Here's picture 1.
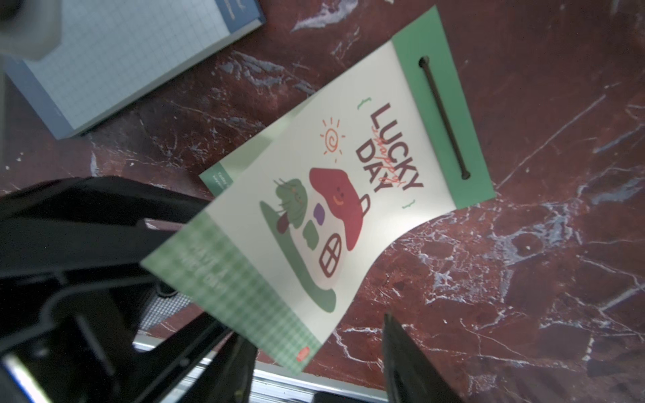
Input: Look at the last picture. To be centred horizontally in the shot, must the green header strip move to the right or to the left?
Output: left
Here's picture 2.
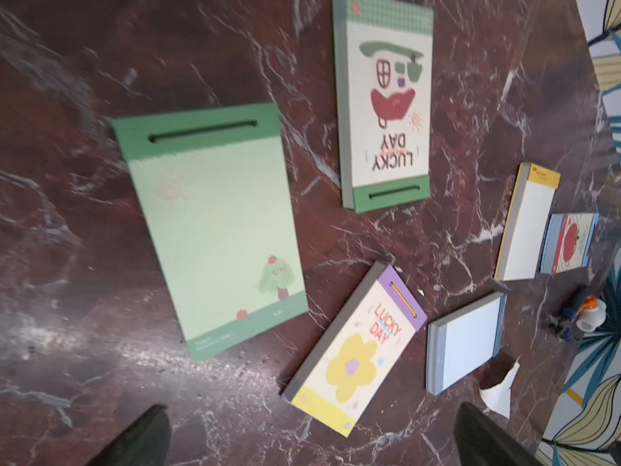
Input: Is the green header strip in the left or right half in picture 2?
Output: left
